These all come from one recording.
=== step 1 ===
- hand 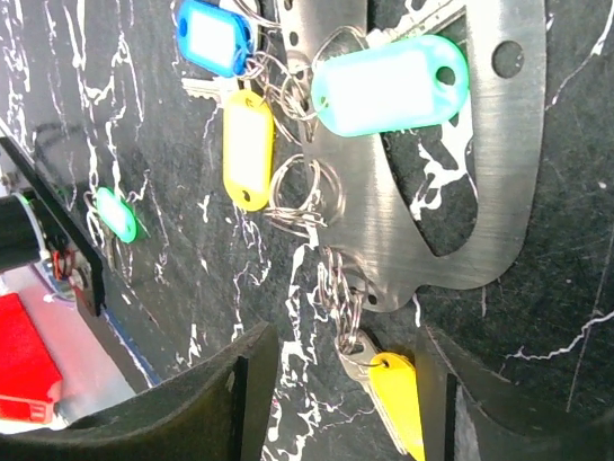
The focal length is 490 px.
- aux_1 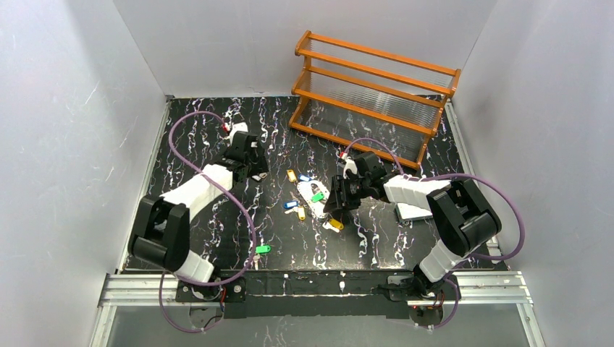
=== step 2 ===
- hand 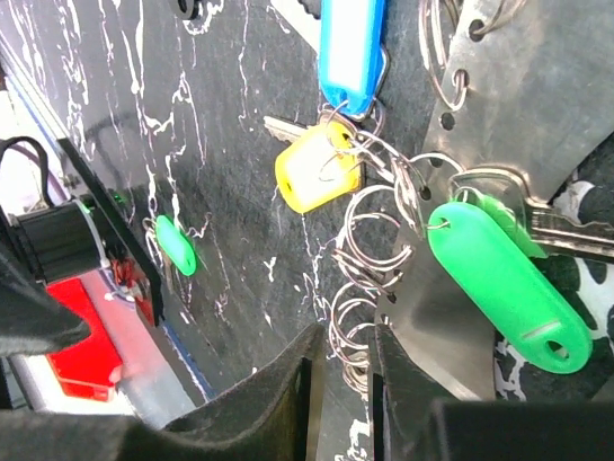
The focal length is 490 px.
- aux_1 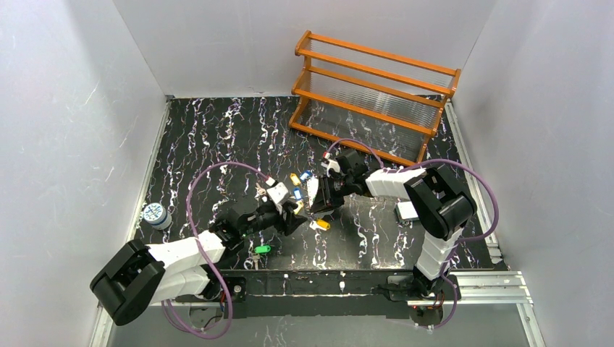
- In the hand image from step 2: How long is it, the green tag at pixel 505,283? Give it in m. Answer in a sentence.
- Tip to tip, the green tag at pixel 505,283 measures about 0.049 m.
